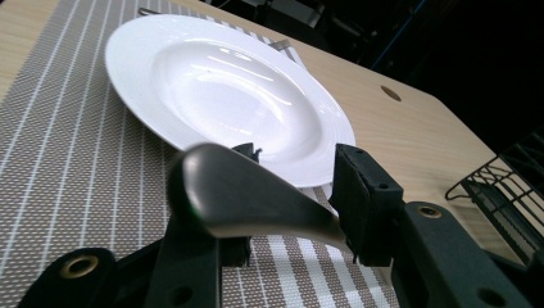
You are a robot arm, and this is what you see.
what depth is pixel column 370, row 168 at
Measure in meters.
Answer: It's 0.085 meters away.
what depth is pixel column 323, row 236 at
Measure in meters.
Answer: It's 0.092 meters away.
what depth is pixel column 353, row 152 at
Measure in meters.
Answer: It's 0.095 meters away.
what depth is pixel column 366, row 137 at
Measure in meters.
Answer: It's 0.352 meters away.
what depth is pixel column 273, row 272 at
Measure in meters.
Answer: It's 0.165 meters away.
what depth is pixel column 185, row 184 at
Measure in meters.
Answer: It's 0.062 meters away.
